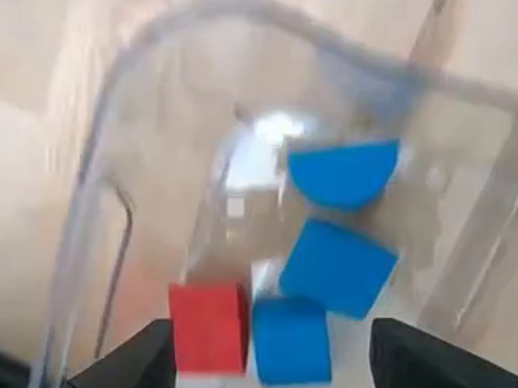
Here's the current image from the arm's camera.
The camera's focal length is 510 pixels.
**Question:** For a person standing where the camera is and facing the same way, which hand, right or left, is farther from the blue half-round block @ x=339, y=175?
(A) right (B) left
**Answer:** B

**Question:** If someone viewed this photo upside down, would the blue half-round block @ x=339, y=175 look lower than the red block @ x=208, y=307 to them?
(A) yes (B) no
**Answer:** A

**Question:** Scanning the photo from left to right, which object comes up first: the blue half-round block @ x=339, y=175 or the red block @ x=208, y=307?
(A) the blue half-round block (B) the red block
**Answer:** B

